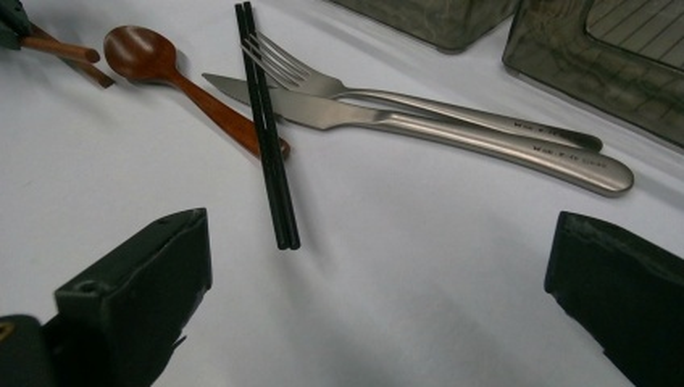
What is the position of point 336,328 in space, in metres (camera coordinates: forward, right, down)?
(0.125, -0.002, 0.048)

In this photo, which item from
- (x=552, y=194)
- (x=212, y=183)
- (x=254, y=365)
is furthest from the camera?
(x=212, y=183)

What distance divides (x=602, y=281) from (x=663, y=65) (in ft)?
0.414

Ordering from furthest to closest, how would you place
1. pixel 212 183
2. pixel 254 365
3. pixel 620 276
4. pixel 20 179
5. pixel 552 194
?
pixel 20 179
pixel 212 183
pixel 552 194
pixel 254 365
pixel 620 276

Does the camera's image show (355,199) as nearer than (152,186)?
Yes

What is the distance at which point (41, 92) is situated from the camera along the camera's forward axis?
24.8 centimetres

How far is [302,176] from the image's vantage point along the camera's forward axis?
169 millimetres

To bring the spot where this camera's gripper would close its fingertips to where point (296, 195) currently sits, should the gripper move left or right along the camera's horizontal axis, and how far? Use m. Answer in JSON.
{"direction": "left", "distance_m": 0.030}

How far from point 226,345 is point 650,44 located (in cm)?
25.5

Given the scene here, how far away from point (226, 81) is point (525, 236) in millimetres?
184

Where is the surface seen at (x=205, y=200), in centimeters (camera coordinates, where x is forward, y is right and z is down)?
(16.8, -6.5, 0.3)

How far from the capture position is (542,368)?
10.9 cm

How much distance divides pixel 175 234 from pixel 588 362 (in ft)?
0.411

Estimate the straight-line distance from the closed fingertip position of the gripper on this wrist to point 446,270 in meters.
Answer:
0.043

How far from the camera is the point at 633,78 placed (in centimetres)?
15.1

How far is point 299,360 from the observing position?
4.71 inches

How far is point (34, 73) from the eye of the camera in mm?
266

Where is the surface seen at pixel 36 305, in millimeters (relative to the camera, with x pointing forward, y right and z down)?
(143, -125, 46)

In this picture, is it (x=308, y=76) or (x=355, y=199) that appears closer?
(x=355, y=199)

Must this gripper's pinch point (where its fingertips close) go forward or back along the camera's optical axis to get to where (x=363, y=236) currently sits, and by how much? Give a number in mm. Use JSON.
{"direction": "forward", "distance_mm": 33}

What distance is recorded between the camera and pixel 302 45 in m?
0.238

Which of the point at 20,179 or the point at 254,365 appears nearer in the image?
the point at 254,365

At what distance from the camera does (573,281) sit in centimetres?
7.9

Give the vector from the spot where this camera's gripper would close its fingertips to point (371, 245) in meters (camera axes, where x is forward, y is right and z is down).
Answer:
(0.030, 0.003, 0.015)

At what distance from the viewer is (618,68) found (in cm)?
15.2

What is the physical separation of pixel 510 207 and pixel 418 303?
0.057 m

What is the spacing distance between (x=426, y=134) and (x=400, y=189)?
0.033 metres
